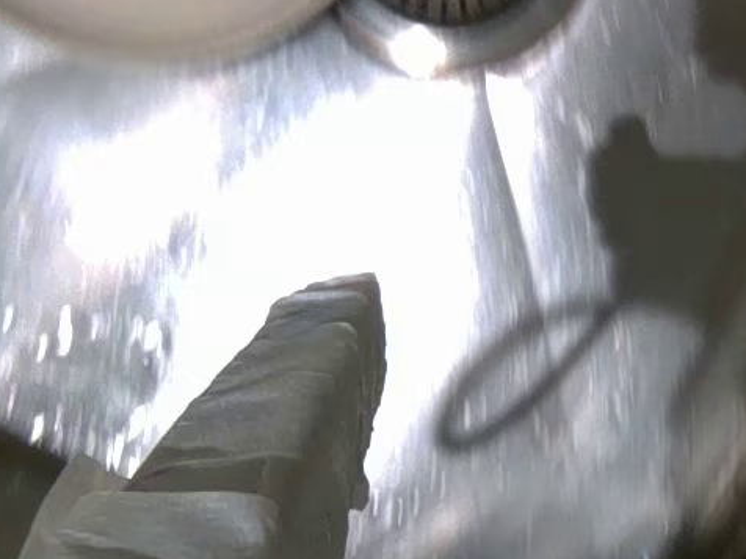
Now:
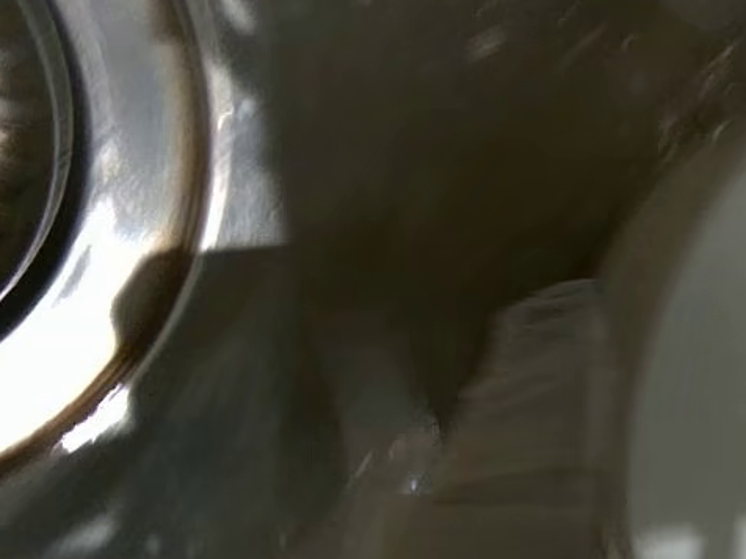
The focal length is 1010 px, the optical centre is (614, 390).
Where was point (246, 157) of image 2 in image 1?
out of view
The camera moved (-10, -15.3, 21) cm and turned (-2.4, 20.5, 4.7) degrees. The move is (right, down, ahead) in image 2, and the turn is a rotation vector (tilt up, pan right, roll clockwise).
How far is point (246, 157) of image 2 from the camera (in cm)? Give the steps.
Match in image 1: out of view, so can't triangulate
Depth by eye ~ 14.2 cm
